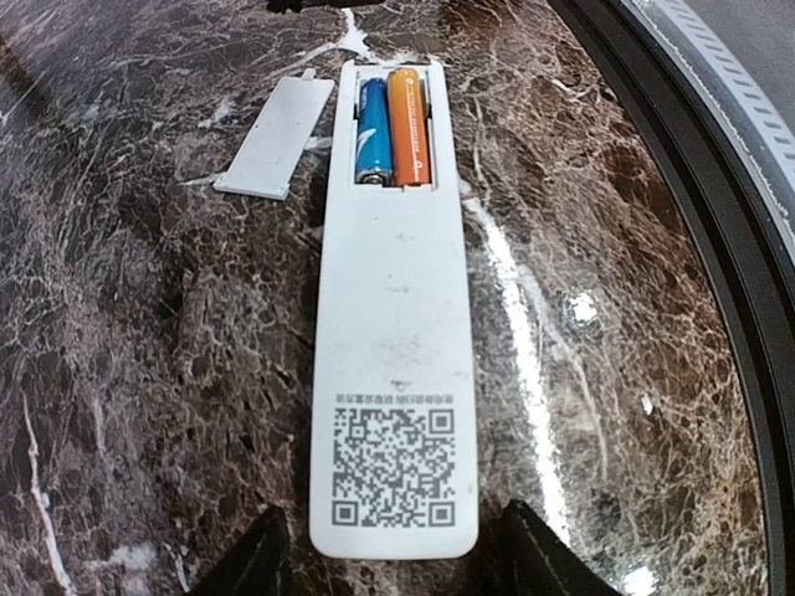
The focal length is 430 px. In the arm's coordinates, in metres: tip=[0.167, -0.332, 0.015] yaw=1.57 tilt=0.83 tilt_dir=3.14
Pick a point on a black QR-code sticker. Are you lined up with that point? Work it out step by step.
Black QR-code sticker: pixel (393, 453)
Where the gripper would land if lowered straight down: (397, 525)
Offset right in the image ~ -0.001 m
Offset up in the image ~ 0.017 m
Image right, in the arm's axes = (cos(yaw), sin(yaw)) = (cos(1.57), sin(1.57)) = (0.001, 1.000)
Image up, in the arm's axes = (-sin(yaw), cos(yaw)) = (-1.000, 0.001)
Move = offset right * image right + offset up * image up = -0.001 * (0.001, 1.000) + 0.017 * (-1.000, 0.001) = (-0.017, -0.001) m
Target = tip + move = (0.167, -0.332) + (-0.017, -0.001) = (0.150, -0.333) m
Length of the move = sqrt((-0.017)**2 + (-0.001)**2) = 0.017 m
Lined up (within 0.02 m)? 0.017 < 0.02, so yes
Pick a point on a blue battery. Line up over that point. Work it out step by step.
Blue battery: pixel (374, 142)
Where the gripper would land if lowered straight down: (397, 525)
Offset right in the image ~ -0.005 m
Offset up in the image ~ 0.100 m
Image right, in the arm's axes = (cos(yaw), sin(yaw)) = (cos(1.57), sin(1.57)) = (0.001, 1.000)
Image up, in the arm's axes = (-sin(yaw), cos(yaw)) = (-1.000, 0.001)
Move = offset right * image right + offset up * image up = -0.005 * (0.001, 1.000) + 0.100 * (-1.000, 0.001) = (-0.100, -0.005) m
Target = tip + move = (0.167, -0.332) + (-0.100, -0.005) = (0.067, -0.337) m
Length of the move = sqrt((-0.100)**2 + (-0.005)**2) = 0.100 m
Lined up to begin with (within 0.02 m)? 0.100 >= 0.02, so no
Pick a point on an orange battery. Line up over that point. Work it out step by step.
Orange battery: pixel (406, 106)
Where the gripper would land if lowered straight down: (397, 525)
Offset right in the image ~ 0.005 m
Offset up in the image ~ 0.113 m
Image right, in the arm's axes = (cos(yaw), sin(yaw)) = (cos(1.57), sin(1.57)) = (0.001, 1.000)
Image up, in the arm's axes = (-sin(yaw), cos(yaw)) = (-1.000, 0.001)
Move = offset right * image right + offset up * image up = 0.005 * (0.001, 1.000) + 0.113 * (-1.000, 0.001) = (-0.113, 0.005) m
Target = tip + move = (0.167, -0.332) + (-0.113, 0.005) = (0.054, -0.327) m
Length of the move = sqrt((-0.113)**2 + 0.005**2) = 0.113 m
Lined up to begin with (within 0.02 m)? 0.113 >= 0.02, so no
